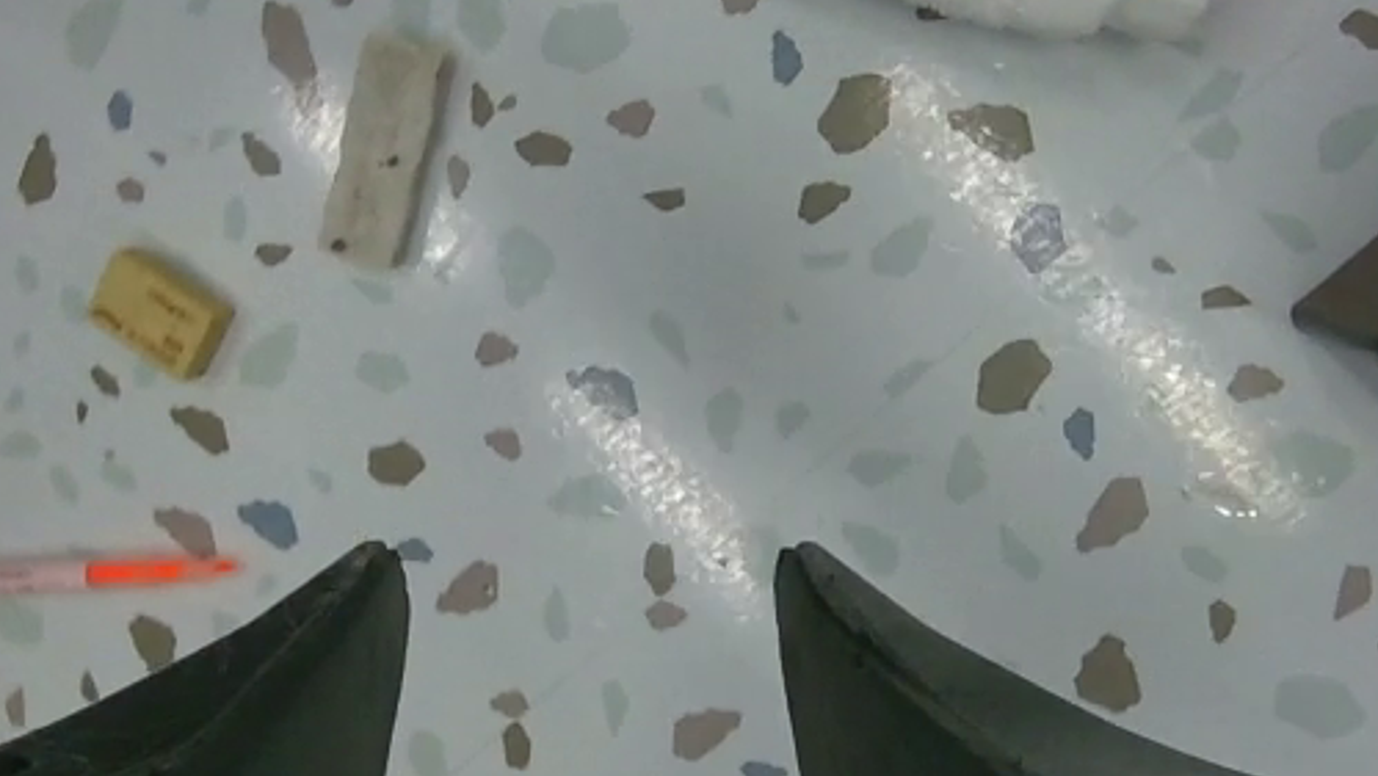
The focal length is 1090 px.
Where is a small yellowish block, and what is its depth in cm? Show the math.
Pixel: (158, 310)
Edges: (100, 274), (220, 347)
Span in pixels = √((220 - 100)² + (347 - 274)²) = 140 px
Real span ≈ 3.6 cm
Depth = focal length × real span / span in pixels = 1090 × 3.6 / 140 = 28.0 cm
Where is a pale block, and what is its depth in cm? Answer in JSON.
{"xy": [385, 150], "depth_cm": 26.2}
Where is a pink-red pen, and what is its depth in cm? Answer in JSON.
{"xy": [23, 575], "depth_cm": 32.0}
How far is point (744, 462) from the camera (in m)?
0.27
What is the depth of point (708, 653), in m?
0.28
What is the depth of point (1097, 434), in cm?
25.2
